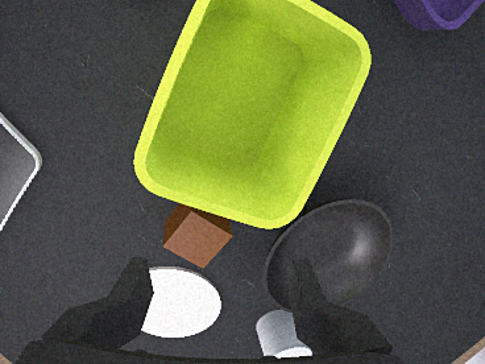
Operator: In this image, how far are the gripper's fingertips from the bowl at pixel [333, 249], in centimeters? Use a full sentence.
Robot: The gap between the jaw tips and the bowl at pixel [333, 249] is about 14.7 centimeters.
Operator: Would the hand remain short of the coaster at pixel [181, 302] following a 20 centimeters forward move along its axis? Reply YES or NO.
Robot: NO
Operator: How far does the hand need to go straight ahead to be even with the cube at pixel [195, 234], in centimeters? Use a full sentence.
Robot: Counting only the direction the gripper points, the cube at pixel [195, 234] is ahead of the jaw tips by 5.4 centimeters.
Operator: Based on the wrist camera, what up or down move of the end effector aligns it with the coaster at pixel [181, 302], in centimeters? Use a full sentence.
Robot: The up/down move of the end effector in its own frame that lines it up with the coaster at pixel [181, 302] is 9.8 centimeters down.
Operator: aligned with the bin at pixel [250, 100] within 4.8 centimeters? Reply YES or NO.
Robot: NO
